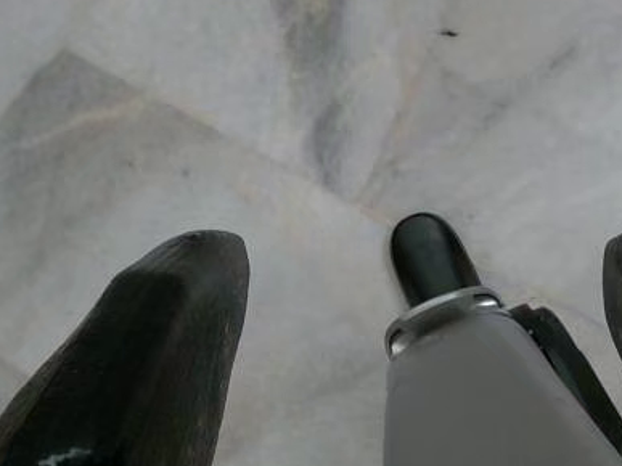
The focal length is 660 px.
Operator: What distance separates the spot at pixel (296,347) from the camera? Round it. Use a full sentence.
Robot: From the lens, the spot at pixel (296,347) is about 27 inches away.
Operator: Check if the spot at pixel (431,20) is closer to camera than the spot at pixel (155,298).
Robot: no
Operator: Could you estimate how far the spot at pixel (491,269) is from the camera? Round it. Use a full sentence.
Robot: The estimated depth of the spot at pixel (491,269) from the camera is 25 inches.
Operator: Pick the farther one: the spot at pixel (151,375) or the spot at pixel (12,193). Use a full sentence.
Robot: Out of the spot at pixel (151,375) and the spot at pixel (12,193), the one further from the camera is the spot at pixel (12,193).
Operator: What depth does the camera see the spot at pixel (323,222) at? Round it. Use a full sentence.
Robot: From the viewpoint of this photo, the spot at pixel (323,222) is 26 inches away.
Operator: Any idea how far the spot at pixel (491,269) is from the spot at pixel (151,375)? Round it. Use a full sentence.
Robot: Measured point to point, the spot at pixel (491,269) and the spot at pixel (151,375) are 24 inches apart.
Operator: Estimate how far the spot at pixel (155,298) lies from the spot at pixel (12,193) in the physical scene. Round it. Use a full sentence.
Robot: As the crow flies, the spot at pixel (12,193) to the spot at pixel (155,298) is 29 inches.
Operator: How far is the spot at pixel (431,20) away from the spot at pixel (296,347)? Round it. Use a full sentence.
Robot: The segment joining the spot at pixel (431,20) and the spot at pixel (296,347) has a length of 14 inches.
